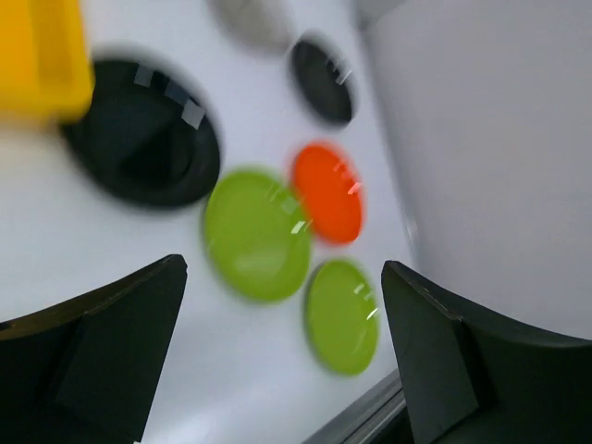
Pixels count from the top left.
Q1. Would cropping away the left half of this picture keep the black plate seen at (144,141) in view?
A1. No.

Q2. If the camera rolled a full turn around its lens axis, which side of the image would the yellow bin seen at (46,69) be on, left or right?
A2. Left.

